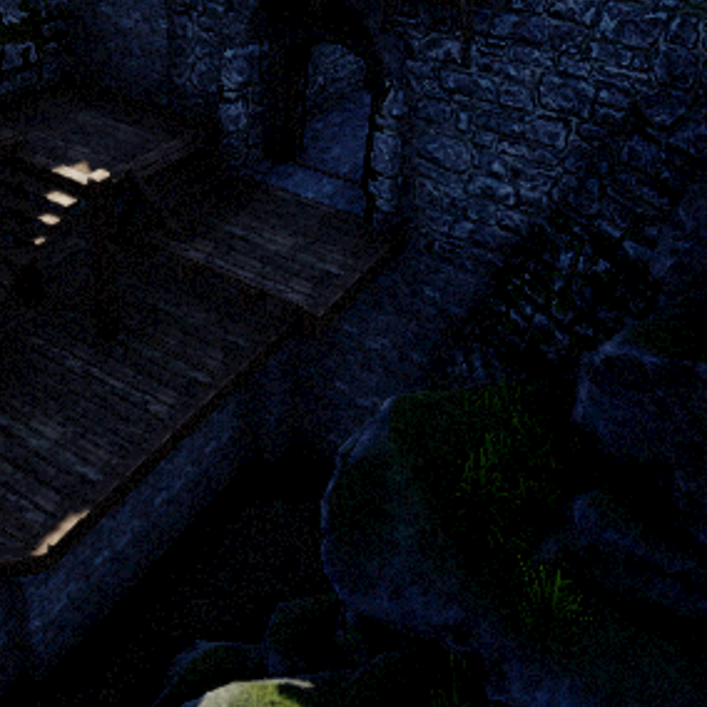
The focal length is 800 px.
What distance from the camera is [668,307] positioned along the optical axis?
10213mm

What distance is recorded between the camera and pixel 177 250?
499 inches

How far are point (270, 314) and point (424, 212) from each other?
3.79m

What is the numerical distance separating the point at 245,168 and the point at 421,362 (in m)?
5.06

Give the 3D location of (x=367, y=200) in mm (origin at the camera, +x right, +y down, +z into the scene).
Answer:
(221, -2768, 13767)

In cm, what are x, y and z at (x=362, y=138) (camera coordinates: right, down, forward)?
(17, -477, 1684)

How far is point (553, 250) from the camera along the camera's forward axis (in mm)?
12497

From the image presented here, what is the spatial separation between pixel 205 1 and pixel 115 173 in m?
3.61

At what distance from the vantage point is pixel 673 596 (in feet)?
32.2

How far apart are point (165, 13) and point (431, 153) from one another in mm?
5663

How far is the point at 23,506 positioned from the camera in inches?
453

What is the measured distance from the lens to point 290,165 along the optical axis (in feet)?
50.8

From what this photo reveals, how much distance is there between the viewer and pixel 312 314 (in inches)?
467

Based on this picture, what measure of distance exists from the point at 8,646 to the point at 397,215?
9310 mm

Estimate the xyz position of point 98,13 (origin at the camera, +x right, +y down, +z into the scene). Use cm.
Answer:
(-502, -669, 1449)

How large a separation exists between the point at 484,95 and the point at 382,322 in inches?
194

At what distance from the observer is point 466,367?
1382cm

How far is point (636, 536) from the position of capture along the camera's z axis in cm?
986
